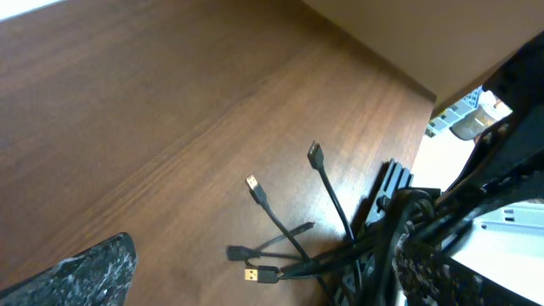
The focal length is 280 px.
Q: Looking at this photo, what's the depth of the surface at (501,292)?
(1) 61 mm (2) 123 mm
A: (1) 61 mm
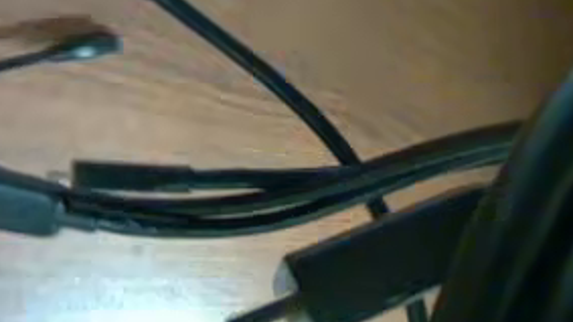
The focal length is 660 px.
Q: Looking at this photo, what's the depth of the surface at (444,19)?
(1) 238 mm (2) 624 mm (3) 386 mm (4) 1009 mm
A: (2) 624 mm
